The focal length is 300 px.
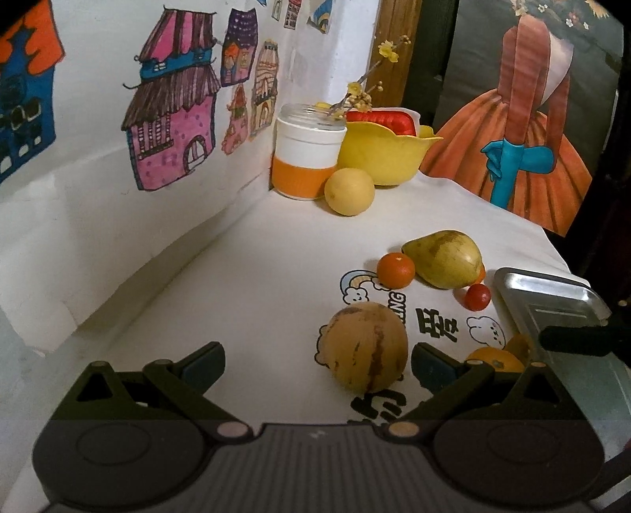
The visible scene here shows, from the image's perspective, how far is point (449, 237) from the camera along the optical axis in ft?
0.746

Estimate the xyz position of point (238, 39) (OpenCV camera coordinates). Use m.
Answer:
(-0.057, -0.169, 0.155)

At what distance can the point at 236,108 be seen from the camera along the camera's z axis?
0.195m

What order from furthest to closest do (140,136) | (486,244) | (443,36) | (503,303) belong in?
(443,36), (486,244), (503,303), (140,136)

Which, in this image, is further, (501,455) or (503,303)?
(503,303)

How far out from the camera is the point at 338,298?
223 millimetres

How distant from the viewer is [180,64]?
0.123 metres

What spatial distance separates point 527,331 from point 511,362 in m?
0.097

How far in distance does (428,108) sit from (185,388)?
0.815m

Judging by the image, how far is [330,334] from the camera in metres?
0.157

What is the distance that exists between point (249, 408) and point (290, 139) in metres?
0.274

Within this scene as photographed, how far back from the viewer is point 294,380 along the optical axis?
16.0cm

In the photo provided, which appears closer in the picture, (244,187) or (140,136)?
(140,136)

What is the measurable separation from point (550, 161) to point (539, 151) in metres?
0.054

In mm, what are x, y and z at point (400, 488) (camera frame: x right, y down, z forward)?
(14, 38, 40)

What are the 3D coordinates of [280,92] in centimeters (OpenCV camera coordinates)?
(-4.3, -21.2, 29.4)

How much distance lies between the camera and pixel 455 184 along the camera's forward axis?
532mm

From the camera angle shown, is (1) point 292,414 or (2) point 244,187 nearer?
(1) point 292,414

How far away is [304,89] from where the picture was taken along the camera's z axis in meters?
0.369

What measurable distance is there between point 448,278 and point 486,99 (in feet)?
2.248

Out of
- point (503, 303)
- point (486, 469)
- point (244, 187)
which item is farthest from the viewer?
point (244, 187)

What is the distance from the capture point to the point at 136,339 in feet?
0.507

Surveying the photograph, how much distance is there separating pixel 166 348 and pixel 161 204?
8.8 cm
